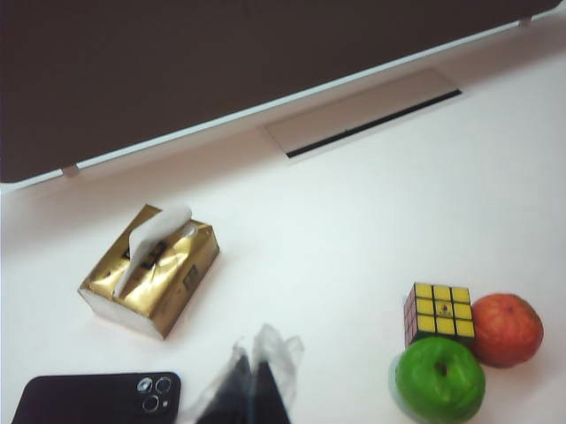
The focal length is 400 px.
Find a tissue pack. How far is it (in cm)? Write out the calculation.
Position in the image: (162, 284)
Edges: (113, 244), (192, 294)
Span in pixels = √((192 - 113)² + (294 - 244)²) = 93 px
Real span ≈ 10.9 cm
Depth = focal length · real span / span in pixels = 400 · 10.9 / 93 = 46.9 cm
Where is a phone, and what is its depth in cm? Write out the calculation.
Position in the image: (99, 397)
Edges: (21, 397), (179, 397)
Span in pixels = 179 - 21 = 158 px
Real span ≈ 16.4 cm
Depth = focal length · real span / span in pixels = 400 · 16.4 / 158 = 41.5 cm
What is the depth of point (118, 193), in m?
0.611
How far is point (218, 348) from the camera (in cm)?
45.6
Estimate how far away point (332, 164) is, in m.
0.644
